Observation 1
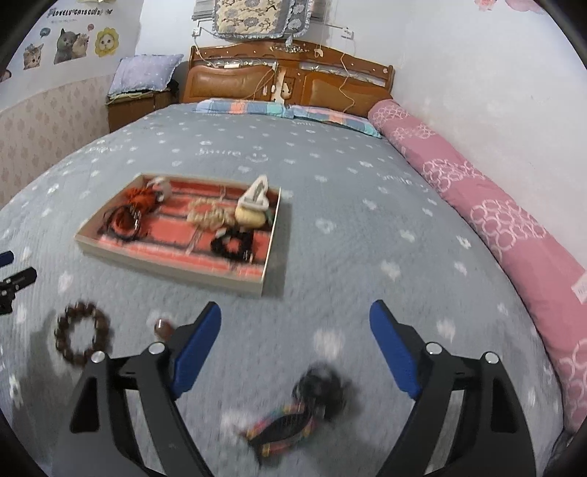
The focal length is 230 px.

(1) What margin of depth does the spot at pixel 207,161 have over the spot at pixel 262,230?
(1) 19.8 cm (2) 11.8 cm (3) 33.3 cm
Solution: 1
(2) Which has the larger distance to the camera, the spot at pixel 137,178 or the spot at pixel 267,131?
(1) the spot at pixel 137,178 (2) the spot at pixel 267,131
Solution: 2
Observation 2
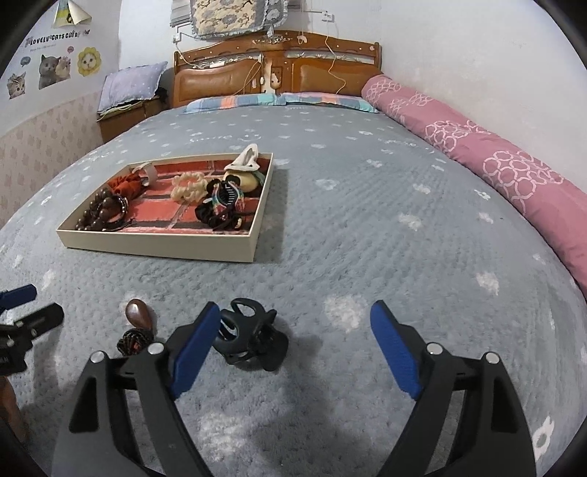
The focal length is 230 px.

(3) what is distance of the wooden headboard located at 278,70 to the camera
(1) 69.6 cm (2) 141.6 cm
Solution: 2
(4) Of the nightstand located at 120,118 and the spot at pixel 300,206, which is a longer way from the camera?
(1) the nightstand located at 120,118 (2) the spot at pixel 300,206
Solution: 1
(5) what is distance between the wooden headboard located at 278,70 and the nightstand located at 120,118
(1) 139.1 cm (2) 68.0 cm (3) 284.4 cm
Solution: 1
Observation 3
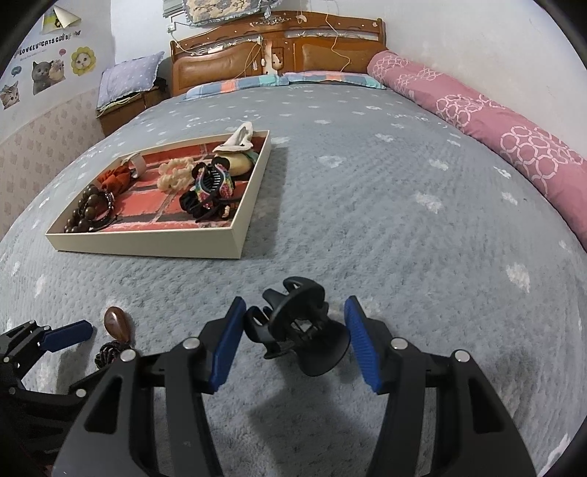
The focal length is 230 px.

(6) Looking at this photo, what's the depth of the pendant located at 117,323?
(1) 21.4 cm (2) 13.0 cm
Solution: 2
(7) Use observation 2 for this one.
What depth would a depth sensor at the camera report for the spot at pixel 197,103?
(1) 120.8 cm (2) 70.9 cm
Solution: 1
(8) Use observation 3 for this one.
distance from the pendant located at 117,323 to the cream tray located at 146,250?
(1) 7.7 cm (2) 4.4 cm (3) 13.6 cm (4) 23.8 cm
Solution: 1
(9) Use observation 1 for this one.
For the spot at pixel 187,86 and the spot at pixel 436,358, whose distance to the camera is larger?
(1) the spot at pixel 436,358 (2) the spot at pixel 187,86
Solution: 2
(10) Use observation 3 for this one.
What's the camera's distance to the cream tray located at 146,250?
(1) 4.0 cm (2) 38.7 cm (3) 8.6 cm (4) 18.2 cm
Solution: 4
